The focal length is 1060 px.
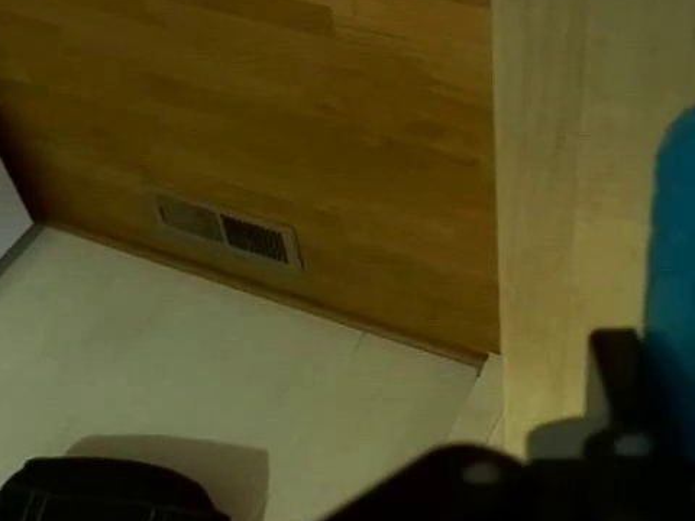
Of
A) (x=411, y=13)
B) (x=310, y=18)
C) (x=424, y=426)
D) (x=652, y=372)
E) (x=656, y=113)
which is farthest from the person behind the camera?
(x=424, y=426)

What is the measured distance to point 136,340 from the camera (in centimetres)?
216.6

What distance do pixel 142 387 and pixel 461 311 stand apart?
0.638 meters

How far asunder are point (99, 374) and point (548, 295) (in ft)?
6.298

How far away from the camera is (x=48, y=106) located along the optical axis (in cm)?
206.2

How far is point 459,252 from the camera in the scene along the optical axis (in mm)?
1793

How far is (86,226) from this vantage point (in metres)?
2.353

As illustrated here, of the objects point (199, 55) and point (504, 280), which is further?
point (199, 55)

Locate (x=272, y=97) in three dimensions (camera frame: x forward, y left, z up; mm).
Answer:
(1735, 116, 261)

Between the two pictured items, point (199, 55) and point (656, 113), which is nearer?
point (656, 113)

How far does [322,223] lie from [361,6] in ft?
1.723

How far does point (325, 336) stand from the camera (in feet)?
6.934

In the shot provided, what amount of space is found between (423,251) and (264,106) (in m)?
0.364

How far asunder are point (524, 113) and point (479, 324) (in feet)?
5.570

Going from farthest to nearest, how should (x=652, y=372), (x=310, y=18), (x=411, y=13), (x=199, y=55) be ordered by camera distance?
(x=199, y=55), (x=310, y=18), (x=411, y=13), (x=652, y=372)

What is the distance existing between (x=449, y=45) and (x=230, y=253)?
828mm

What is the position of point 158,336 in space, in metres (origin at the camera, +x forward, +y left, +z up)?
(2.165, 0.371, -0.152)

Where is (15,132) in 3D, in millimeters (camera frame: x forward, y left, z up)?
(2190, 648, 252)

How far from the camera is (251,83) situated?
5.672 ft

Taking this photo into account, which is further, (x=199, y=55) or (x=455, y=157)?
(x=199, y=55)

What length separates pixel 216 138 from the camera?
6.196ft

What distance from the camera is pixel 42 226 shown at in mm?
2406

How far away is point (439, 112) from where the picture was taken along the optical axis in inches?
61.87
